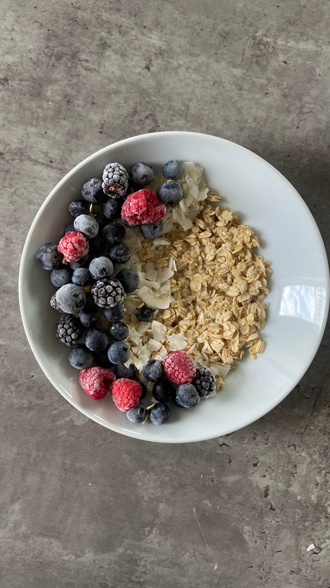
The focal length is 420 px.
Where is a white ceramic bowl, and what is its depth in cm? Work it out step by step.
Position in the image: (282, 298)
Edges: (19, 296), (327, 275)
Apparent span = √((327 - 19)² + (296 - 275)²) = 309 px
True span ≈ 19.8 cm
Distance from the camera = focal length · true span / apparent span = 420 · 19.8 / 309 = 26.9 cm
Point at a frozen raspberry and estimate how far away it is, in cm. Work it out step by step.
Position in the image: (142, 208)
Edges: (121, 210), (165, 206)
Apparent span = √((165 - 121)² + (210 - 206)²) = 44 px
True span ≈ 2.7 cm
Distance from the camera = focal length · true span / apparent span = 420 · 2.7 / 44 = 25.8 cm
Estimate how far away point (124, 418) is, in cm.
27.5
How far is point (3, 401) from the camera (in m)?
0.330
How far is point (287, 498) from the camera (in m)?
0.332
